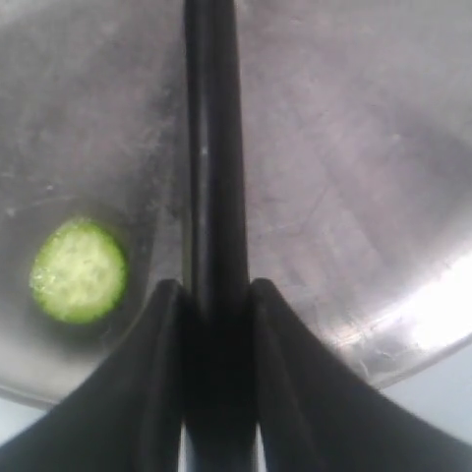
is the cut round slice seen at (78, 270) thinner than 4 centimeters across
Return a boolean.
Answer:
True
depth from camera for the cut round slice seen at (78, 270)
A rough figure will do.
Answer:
13 centimeters.
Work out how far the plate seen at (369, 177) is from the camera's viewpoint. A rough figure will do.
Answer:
13 centimeters.
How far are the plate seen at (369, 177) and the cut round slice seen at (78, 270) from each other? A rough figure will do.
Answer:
8 centimeters.
